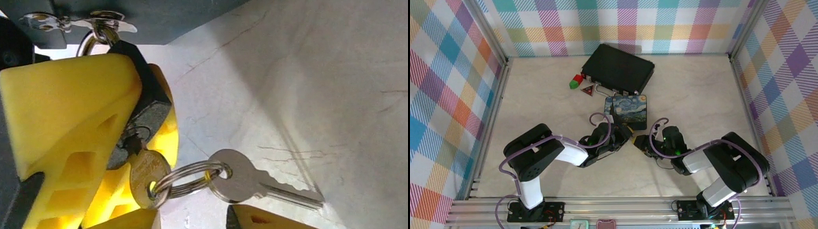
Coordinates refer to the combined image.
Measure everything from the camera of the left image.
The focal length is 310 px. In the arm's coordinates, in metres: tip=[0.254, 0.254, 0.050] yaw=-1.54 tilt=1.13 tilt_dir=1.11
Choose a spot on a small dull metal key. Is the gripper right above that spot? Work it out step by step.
Small dull metal key: at (147, 179)
Spot straight below the gripper: (283, 202)
Offset right in the picture ≈ -0.011 m
Offset up in the picture ≈ 0.012 m
Picture right, in the arm's axes = (cos(yaw), sin(yaw)) = (cos(-1.54), sin(-1.54)) = (0.031, -1.000)
Picture up, in the arm's axes = (-sin(yaw), cos(yaw)) = (1.000, 0.031)
Move = offset right * picture right + offset up * picture up = -0.011 * (0.031, -1.000) + 0.012 * (1.000, 0.031) = (0.012, 0.011) m
New position = tip + move = (0.254, 0.254) + (0.012, 0.011) = (0.266, 0.265) m
Length of the move = sqrt(0.012^2 + 0.011^2) = 0.016 m
Lined up (within 0.02 m)? 0.016 < 0.02, so yes
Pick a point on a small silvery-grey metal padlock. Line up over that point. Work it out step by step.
Small silvery-grey metal padlock: at (147, 103)
Spot straight below the gripper: (283, 202)
Offset right in the picture ≈ -0.003 m
Offset up in the picture ≈ 0.036 m
Picture right, in the arm's axes = (cos(yaw), sin(yaw)) = (cos(-1.54), sin(-1.54)) = (0.031, -1.000)
Picture up, in the arm's axes = (-sin(yaw), cos(yaw)) = (1.000, 0.031)
Move = offset right * picture right + offset up * picture up = -0.003 * (0.031, -1.000) + 0.036 * (1.000, 0.031) = (0.036, 0.004) m
New position = tip + move = (0.254, 0.254) + (0.036, 0.004) = (0.290, 0.258) m
Length of the move = sqrt(0.036^2 + 0.004^2) = 0.036 m
Lined up before the move (within 0.02 m)? 0.036 >= 0.02, so no
